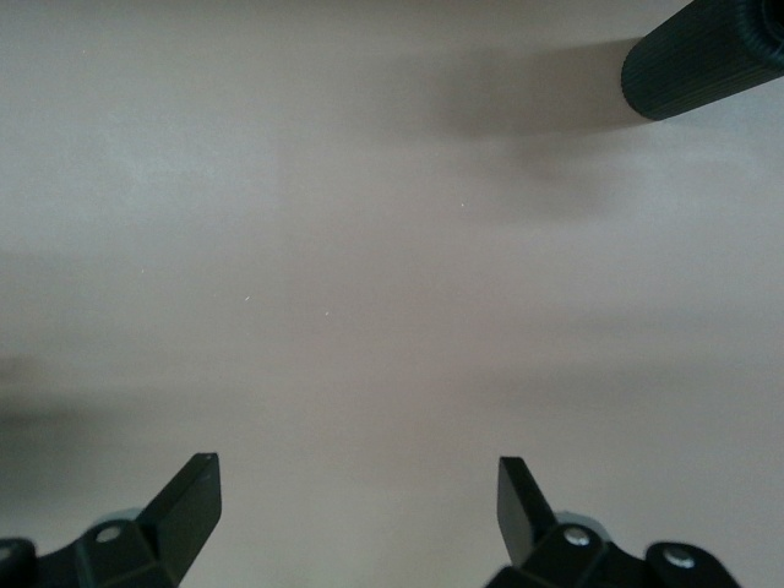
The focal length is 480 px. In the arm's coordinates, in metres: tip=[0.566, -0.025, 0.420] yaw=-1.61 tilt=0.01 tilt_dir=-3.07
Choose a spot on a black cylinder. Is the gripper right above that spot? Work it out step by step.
Black cylinder: at (719, 48)
Where the gripper would land: (382, 300)
Gap right in the picture ≈ 0.285 m
Gap up in the picture ≈ 0.230 m
Picture right, in the arm's axes = (cos(yaw), sin(yaw)) = (cos(-1.61), sin(-1.61)) = (-0.039, -0.999)
Picture up, in the arm's axes = (-sin(yaw), cos(yaw)) = (0.999, -0.039)
Move = gap right × picture right + gap up × picture up = 0.285 × (-0.039, -0.999) + 0.230 × (0.999, -0.039) = (0.219, -0.294) m
Goal = tip + move = (0.566, -0.025) + (0.219, -0.294) = (0.785, -0.319) m
Distance to move = √(0.219² + (-0.294)²) = 0.367 m
Lined up (within 0.02 m)? 0.367 ≥ 0.02, so no
